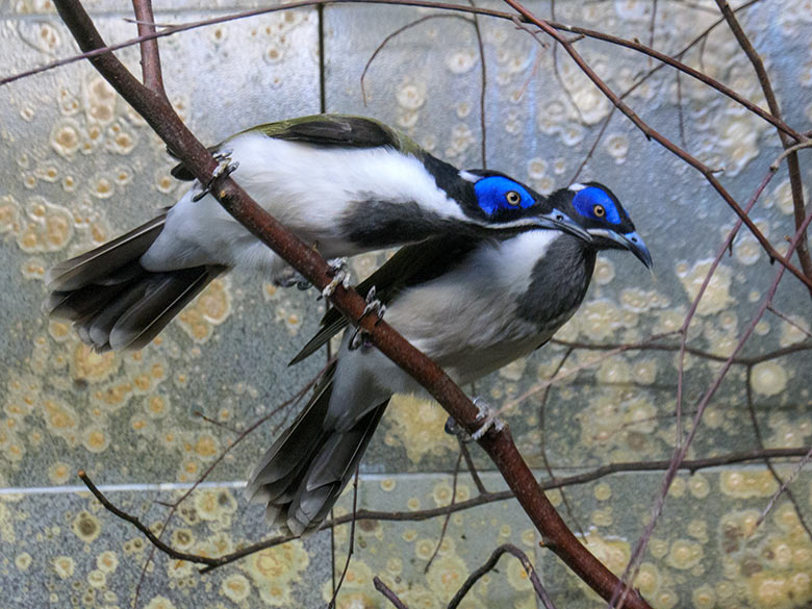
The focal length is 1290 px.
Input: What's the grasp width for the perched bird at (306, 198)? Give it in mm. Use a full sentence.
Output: Width-wise, the perched bird at (306, 198) comes in at 82mm.
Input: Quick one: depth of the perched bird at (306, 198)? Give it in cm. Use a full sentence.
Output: The perched bird at (306, 198) sits 67.8cm from the camera.
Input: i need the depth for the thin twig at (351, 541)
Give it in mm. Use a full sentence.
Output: The thin twig at (351, 541) sits 710mm from the camera.
